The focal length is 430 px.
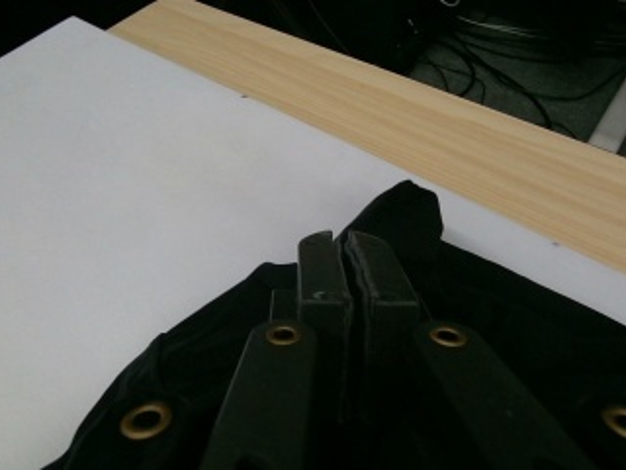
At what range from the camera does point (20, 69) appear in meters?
0.316

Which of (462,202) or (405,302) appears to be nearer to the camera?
(405,302)

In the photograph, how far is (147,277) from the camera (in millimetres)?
205

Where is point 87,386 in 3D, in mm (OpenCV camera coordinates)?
(-96, 64, 176)

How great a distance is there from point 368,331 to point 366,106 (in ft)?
0.810

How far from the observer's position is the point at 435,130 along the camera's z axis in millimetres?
280

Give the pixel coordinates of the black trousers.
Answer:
[405, 208]

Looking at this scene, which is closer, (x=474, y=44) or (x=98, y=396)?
(x=98, y=396)

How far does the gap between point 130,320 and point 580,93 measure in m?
1.431

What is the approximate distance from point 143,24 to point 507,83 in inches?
47.65

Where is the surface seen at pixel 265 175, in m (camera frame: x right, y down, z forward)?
(-0.027, -0.033, 0.237)

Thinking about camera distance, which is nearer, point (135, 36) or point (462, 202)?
point (462, 202)

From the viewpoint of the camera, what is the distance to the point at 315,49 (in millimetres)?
341

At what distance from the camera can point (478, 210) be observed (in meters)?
0.215

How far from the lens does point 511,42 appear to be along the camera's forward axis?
1409mm

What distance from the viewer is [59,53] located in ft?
1.065

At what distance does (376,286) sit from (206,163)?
188mm

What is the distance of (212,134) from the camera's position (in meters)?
0.260
